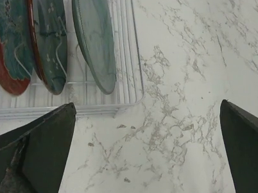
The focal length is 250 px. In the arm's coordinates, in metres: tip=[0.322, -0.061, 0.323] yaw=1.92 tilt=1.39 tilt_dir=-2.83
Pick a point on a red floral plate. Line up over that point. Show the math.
Red floral plate: pixel (1, 17)
Where the gripper would land: (111, 176)
Offset right in the image ~ -0.186 m
Offset up in the image ~ 0.200 m
Image right, in the arm's axes = (cos(yaw), sin(yaw)) = (cos(1.92), sin(1.92)) = (-0.342, 0.940)
Image up, in the arm's axes = (-sin(yaw), cos(yaw)) = (-0.940, -0.342)
Move = offset right * image right + offset up * image up = -0.186 * (-0.342, 0.940) + 0.200 * (-0.940, -0.342) = (-0.124, -0.243) m
Target = tip + move = (0.322, -0.061) + (-0.124, -0.243) = (0.198, -0.304) m
Length of the move = sqrt((-0.124)**2 + (-0.243)**2) = 0.273 m
Lined up before the move (within 0.02 m)? 0.273 >= 0.02, so no
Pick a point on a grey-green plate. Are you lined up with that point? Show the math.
Grey-green plate: pixel (95, 20)
Where the gripper would land: (111, 176)
Offset right in the image ~ -0.049 m
Offset up in the image ~ 0.199 m
Image right, in the arm's axes = (cos(yaw), sin(yaw)) = (cos(1.92), sin(1.92)) = (-0.342, 0.940)
Image up, in the arm's axes = (-sin(yaw), cos(yaw)) = (-0.940, -0.342)
Move = offset right * image right + offset up * image up = -0.049 * (-0.342, 0.940) + 0.199 * (-0.940, -0.342) = (-0.170, -0.114) m
Target = tip + move = (0.322, -0.061) + (-0.170, -0.114) = (0.152, -0.175) m
Length of the move = sqrt((-0.170)**2 + (-0.114)**2) = 0.205 m
Lined up (within 0.02 m)? 0.205 >= 0.02, so no
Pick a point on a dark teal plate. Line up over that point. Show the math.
Dark teal plate: pixel (50, 17)
Where the gripper would land: (111, 176)
Offset right in the image ~ -0.121 m
Offset up in the image ~ 0.218 m
Image right, in the arm's axes = (cos(yaw), sin(yaw)) = (cos(1.92), sin(1.92)) = (-0.342, 0.940)
Image up, in the arm's axes = (-sin(yaw), cos(yaw)) = (-0.940, -0.342)
Move = offset right * image right + offset up * image up = -0.121 * (-0.342, 0.940) + 0.218 * (-0.940, -0.342) = (-0.164, -0.188) m
Target = tip + move = (0.322, -0.061) + (-0.164, -0.188) = (0.158, -0.249) m
Length of the move = sqrt((-0.164)**2 + (-0.188)**2) = 0.249 m
Lined up before the move (within 0.02 m)? 0.249 >= 0.02, so no
